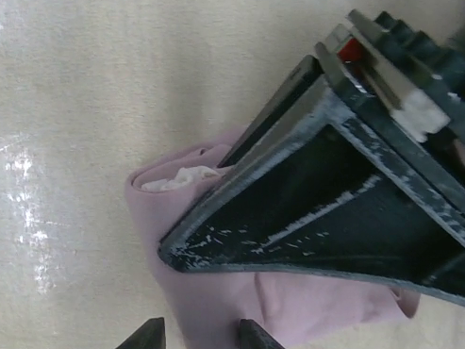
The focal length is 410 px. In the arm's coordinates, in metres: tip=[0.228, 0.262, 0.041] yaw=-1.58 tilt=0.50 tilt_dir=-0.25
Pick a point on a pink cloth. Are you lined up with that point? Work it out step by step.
Pink cloth: at (302, 307)
Where the gripper would land: (199, 316)
Offset right in the picture ≈ 0.047 m
Offset up in the picture ≈ -0.008 m (measured in the arm's xy plane; from this camera angle, the point appears above the landing spot)
Picture right, in the arm's axes = (cos(yaw), sin(yaw)) = (cos(-1.58), sin(-1.58)) = (-0.009, -1.000)
Picture up, in the arm's axes = (-sin(yaw), cos(yaw)) = (1.000, -0.009)
Move = offset right * picture right + offset up * picture up = 0.047 * (-0.009, -1.000) + (-0.008) * (1.000, -0.009) = (-0.008, -0.047) m
Target = tip + move = (0.228, 0.262) + (-0.008, -0.047) = (0.220, 0.215) m
Distance to move = sqrt((-0.008)^2 + (-0.047)^2) = 0.048 m
Lined up (within 0.02 m)? 0.048 >= 0.02, so no
